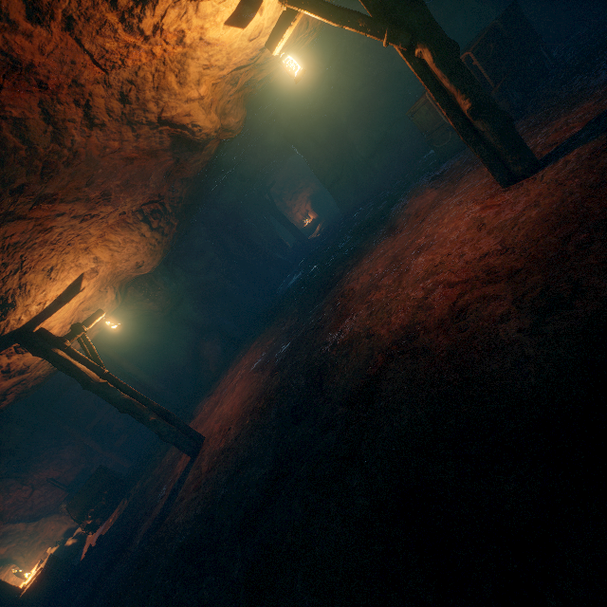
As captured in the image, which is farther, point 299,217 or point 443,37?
point 299,217

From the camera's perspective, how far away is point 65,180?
5199 mm

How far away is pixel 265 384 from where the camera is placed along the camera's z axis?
23.1 ft

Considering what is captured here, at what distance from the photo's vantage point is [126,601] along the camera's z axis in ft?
15.7

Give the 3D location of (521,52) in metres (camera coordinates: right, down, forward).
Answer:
(4.77, -5.50, 6.65)

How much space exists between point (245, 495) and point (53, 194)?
5.86 metres

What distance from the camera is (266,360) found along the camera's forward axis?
8.30m

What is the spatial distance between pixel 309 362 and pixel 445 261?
9.87 ft

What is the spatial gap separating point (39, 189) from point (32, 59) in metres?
2.12

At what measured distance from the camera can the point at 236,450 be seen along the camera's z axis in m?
5.86

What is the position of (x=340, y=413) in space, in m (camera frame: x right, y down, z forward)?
(0.49, 1.48, 4.10)

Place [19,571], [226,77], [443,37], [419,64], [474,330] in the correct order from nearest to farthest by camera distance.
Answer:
[474,330] → [443,37] → [419,64] → [226,77] → [19,571]

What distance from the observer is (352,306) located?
6.23 meters

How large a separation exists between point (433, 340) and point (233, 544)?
145 inches

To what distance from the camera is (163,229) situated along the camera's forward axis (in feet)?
31.0

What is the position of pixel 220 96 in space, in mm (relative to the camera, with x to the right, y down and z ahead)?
(-1779, -4444, 6508)

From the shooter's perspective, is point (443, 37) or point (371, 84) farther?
point (371, 84)

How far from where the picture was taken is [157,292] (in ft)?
40.9

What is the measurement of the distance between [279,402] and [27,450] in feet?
43.6

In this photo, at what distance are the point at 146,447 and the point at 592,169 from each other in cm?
1522

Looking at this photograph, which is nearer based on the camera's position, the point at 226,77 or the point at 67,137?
the point at 67,137

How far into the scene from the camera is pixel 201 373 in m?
12.8

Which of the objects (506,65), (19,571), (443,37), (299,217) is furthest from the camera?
(299,217)
